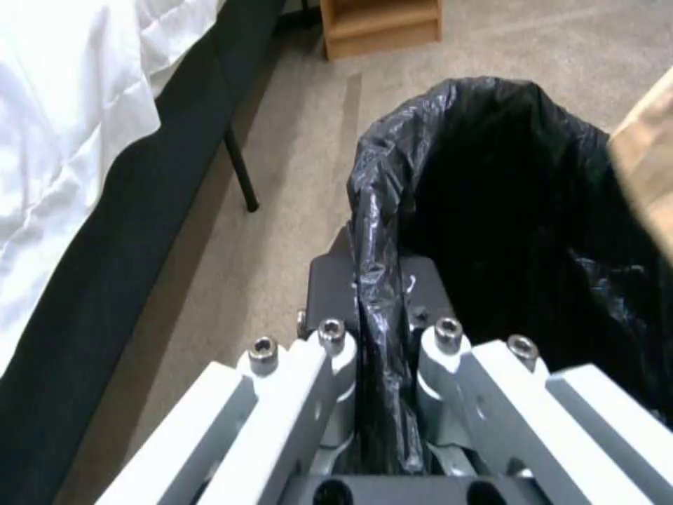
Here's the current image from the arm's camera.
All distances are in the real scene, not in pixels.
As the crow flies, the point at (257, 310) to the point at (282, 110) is 61.0 cm.
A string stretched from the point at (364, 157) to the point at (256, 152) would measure 88.5 cm.
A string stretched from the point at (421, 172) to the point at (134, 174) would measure 37.2 cm.
